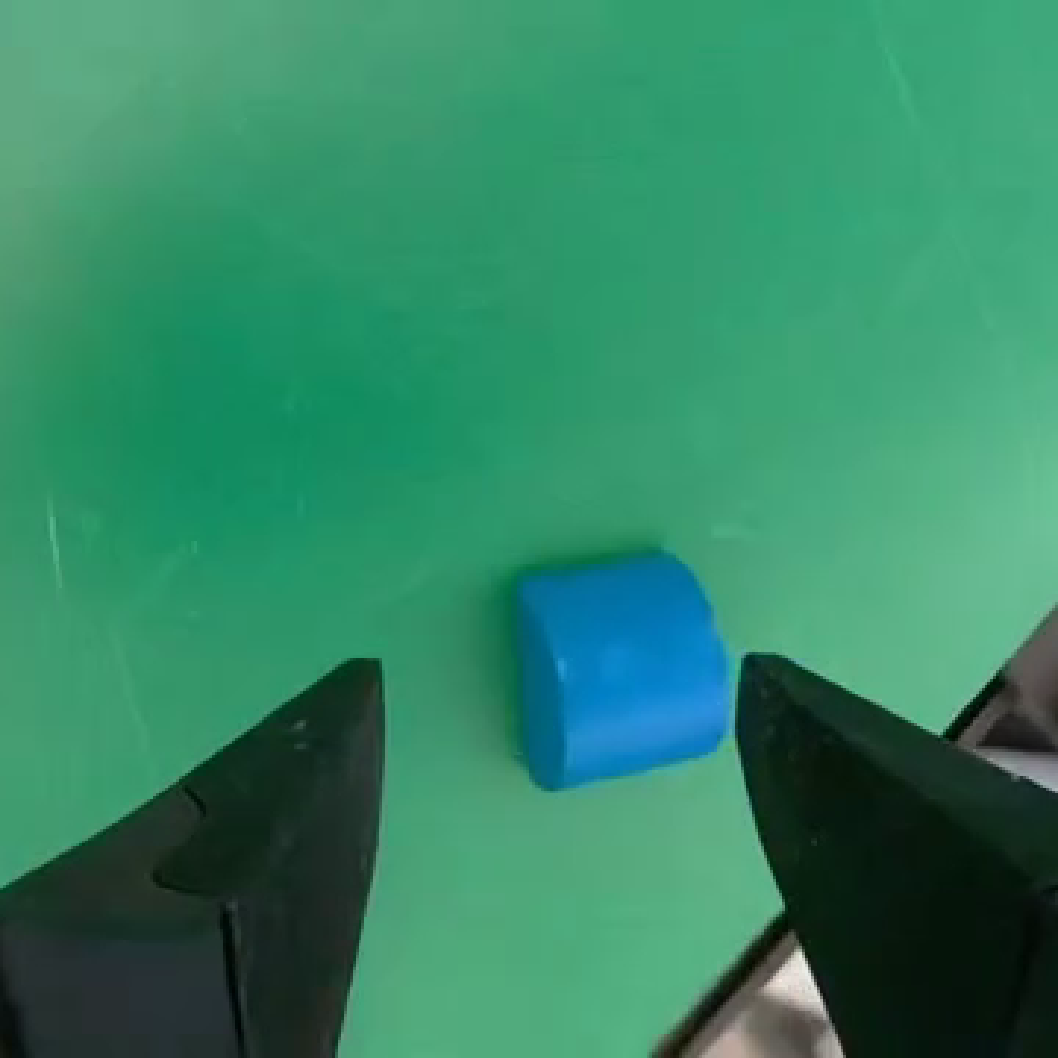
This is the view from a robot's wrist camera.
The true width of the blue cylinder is 3 centimetres.
